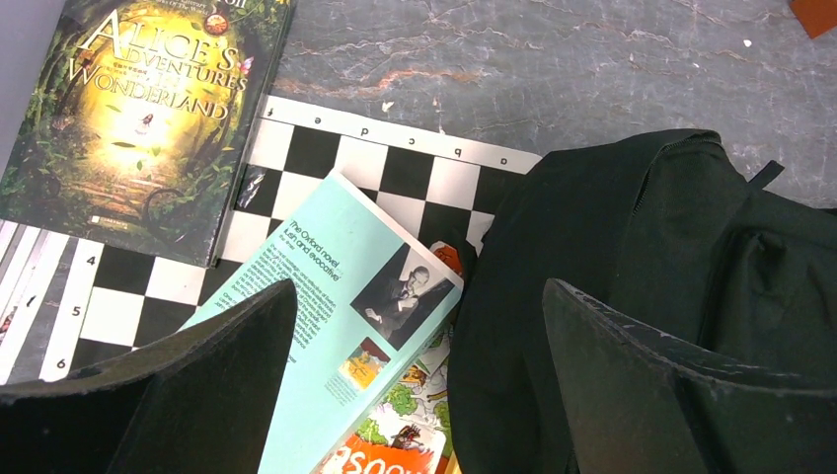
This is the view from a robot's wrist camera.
(1) Look at the chessboard @ column 97, row 298: is the teal book @ column 379, row 291 to its left or its right in the photo?
Solution: Right.
(2) Please indicate whether the gripper jaws are to the right or left of the bag @ column 666, row 242 in the image.
Solution: Left.
